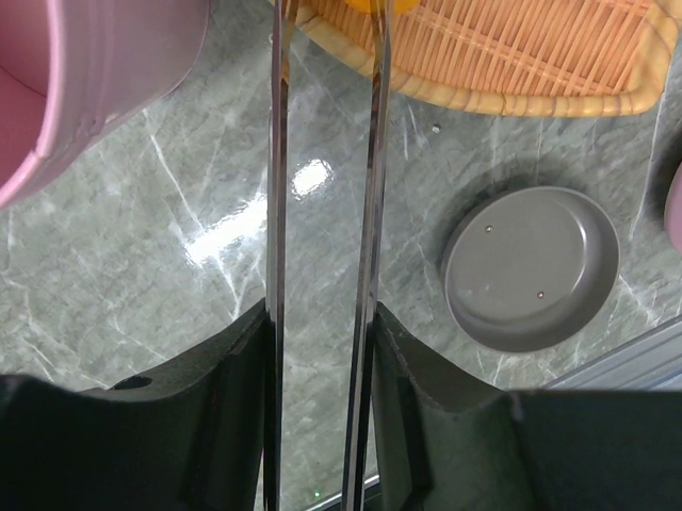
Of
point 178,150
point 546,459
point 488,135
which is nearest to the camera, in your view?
point 546,459

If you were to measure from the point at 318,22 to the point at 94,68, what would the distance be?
0.408ft

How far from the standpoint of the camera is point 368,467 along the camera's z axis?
1.228 feet

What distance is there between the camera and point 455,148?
0.241 meters

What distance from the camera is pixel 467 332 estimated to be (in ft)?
0.875

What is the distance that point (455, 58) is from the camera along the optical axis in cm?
20.2

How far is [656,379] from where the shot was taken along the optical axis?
1.243 ft

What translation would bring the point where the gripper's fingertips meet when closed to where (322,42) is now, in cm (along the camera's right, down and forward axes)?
(-0.2, -11.1, 3.0)

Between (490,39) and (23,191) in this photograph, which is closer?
(23,191)

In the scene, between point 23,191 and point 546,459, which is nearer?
point 546,459

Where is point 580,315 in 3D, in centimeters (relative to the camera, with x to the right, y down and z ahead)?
(16.0, 3.8, 27.5)

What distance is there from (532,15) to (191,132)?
179mm

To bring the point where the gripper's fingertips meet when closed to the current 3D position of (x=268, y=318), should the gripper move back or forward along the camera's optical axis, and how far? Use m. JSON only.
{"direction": "back", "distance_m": 0.025}

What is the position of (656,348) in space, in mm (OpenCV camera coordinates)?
(275, 78, 357)

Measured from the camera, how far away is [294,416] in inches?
13.11

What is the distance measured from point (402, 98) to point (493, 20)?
0.182 ft

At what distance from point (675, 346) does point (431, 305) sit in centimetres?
24.0

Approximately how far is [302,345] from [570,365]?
9.13 inches

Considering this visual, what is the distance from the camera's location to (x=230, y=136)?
220 millimetres

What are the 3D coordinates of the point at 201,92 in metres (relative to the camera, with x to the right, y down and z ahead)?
(-0.069, -0.083, 0.207)

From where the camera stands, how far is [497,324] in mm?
288

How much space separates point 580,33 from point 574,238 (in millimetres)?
127

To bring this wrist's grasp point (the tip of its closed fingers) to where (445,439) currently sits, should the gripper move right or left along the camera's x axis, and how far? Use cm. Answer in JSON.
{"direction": "right", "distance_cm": 1.8}

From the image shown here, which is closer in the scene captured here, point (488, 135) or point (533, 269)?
point (488, 135)

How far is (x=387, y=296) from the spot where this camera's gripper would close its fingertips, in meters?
0.143

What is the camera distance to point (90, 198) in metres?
0.225

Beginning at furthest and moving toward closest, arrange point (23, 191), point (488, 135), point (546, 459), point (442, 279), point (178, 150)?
1. point (442, 279)
2. point (488, 135)
3. point (178, 150)
4. point (23, 191)
5. point (546, 459)
